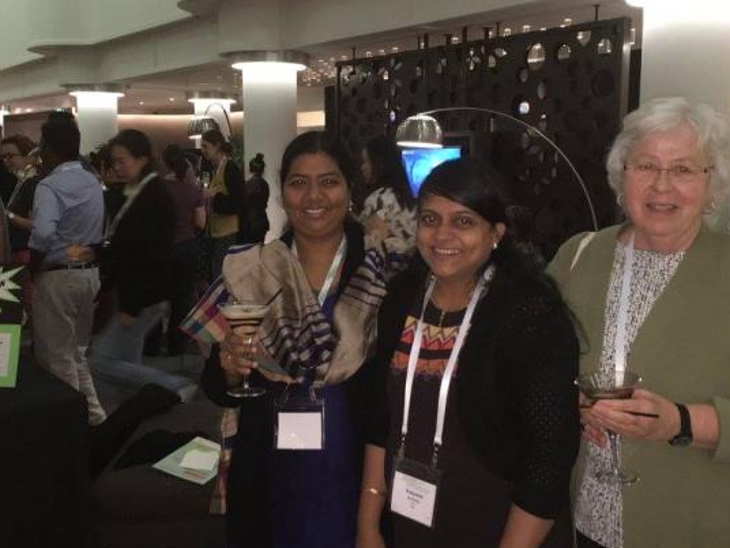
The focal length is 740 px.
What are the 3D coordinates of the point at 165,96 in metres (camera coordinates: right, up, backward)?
(-4.13, 3.68, -15.20)

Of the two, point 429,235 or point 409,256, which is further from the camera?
point 409,256

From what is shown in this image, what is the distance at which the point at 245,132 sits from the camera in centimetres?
905

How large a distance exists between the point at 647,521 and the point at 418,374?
533mm

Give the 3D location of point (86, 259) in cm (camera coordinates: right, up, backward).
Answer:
(-146, 8, -387)

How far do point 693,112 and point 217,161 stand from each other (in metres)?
5.93

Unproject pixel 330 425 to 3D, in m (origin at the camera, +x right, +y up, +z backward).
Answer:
(-0.08, -0.35, -1.72)

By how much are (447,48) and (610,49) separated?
187 centimetres

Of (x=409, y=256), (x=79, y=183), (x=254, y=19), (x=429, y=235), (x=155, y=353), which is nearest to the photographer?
(x=429, y=235)

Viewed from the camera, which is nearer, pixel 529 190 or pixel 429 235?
pixel 429 235

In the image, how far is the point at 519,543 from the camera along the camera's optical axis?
1.41 m

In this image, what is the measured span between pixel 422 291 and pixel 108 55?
472 inches

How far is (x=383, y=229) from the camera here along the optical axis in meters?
1.97

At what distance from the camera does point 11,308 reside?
89.5 inches

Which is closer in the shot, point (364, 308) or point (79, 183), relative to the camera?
point (364, 308)

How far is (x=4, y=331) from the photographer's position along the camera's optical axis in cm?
228

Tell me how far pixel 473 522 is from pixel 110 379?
3.73m

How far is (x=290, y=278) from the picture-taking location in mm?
1740

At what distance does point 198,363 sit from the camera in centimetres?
566

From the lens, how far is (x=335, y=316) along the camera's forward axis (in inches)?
66.7

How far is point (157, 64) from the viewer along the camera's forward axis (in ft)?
35.8

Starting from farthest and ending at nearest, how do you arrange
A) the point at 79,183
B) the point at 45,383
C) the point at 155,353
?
the point at 155,353 → the point at 79,183 → the point at 45,383

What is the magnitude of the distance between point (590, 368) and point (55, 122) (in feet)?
10.7
